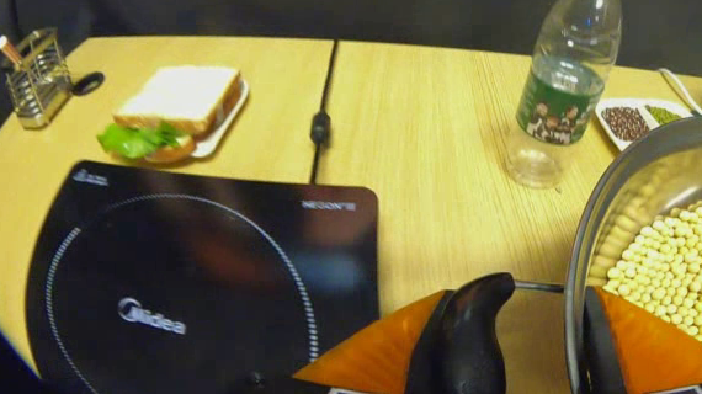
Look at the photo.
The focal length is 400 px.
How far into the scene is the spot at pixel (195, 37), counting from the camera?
Looks like 21.6 in.
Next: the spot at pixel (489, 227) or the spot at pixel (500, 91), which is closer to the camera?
The spot at pixel (489, 227) is nearer the lens.
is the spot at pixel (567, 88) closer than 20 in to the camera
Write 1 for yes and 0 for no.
1
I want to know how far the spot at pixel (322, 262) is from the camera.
It's roughly 10.0 in from the lens.
